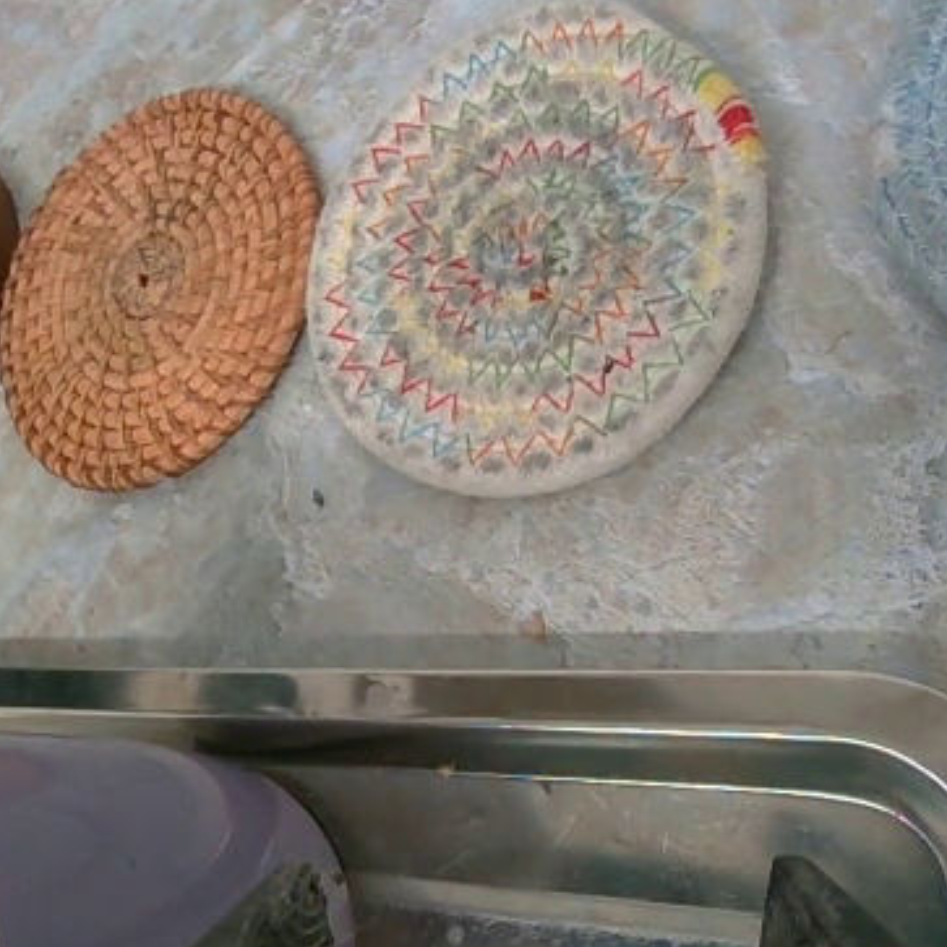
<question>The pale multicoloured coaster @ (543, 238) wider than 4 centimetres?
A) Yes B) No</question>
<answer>A</answer>
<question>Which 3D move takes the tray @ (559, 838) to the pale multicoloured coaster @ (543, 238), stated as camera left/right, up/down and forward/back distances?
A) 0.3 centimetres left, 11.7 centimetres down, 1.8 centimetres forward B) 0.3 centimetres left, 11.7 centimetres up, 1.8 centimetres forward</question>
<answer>B</answer>
